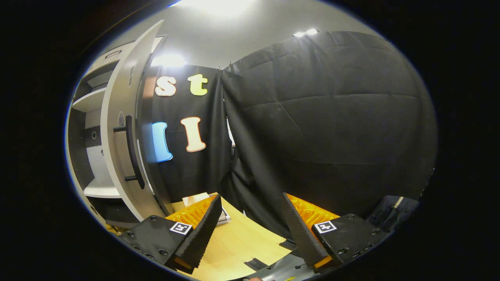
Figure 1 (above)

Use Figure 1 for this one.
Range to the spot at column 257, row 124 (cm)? 81.6 centimetres
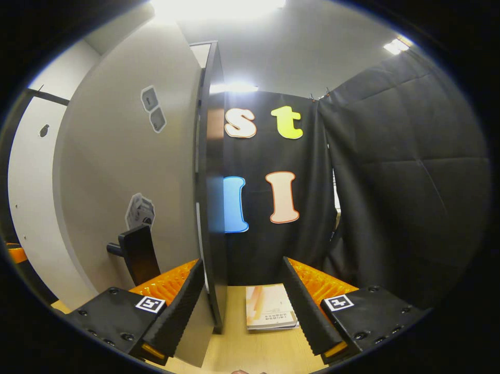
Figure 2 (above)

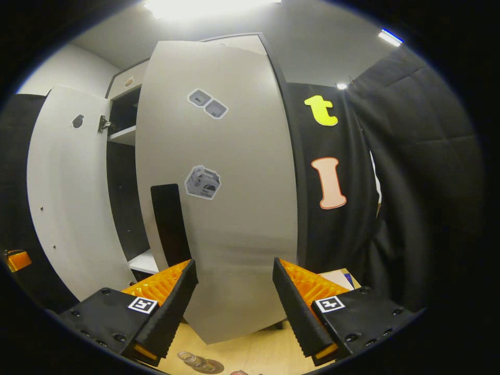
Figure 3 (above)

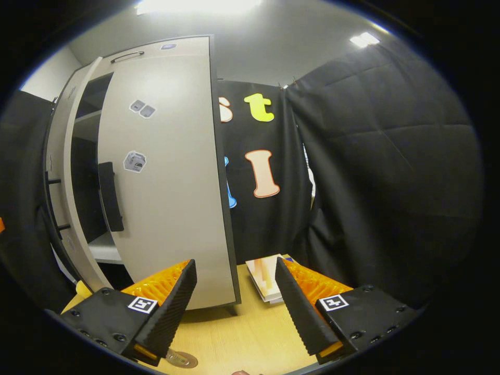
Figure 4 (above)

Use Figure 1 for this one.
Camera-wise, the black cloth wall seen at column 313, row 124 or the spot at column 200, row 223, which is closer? the spot at column 200, row 223
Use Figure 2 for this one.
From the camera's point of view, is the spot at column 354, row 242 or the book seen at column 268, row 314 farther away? the spot at column 354, row 242
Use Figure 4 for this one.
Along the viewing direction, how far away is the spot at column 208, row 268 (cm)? 33.8 centimetres
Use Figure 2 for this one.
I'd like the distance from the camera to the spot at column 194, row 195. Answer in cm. 28.3 centimetres
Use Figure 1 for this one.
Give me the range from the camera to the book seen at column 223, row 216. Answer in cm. 55.1 centimetres
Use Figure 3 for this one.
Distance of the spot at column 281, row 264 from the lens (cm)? 12.9 centimetres
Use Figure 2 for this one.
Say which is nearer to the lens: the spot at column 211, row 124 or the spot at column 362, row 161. the spot at column 211, row 124
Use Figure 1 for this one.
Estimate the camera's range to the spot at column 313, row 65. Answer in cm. 46.8 centimetres
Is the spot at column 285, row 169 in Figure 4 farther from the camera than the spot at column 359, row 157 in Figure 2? yes
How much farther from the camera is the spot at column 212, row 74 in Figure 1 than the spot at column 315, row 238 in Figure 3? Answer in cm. 23.4 centimetres
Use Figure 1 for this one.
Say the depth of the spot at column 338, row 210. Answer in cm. 46.8 centimetres
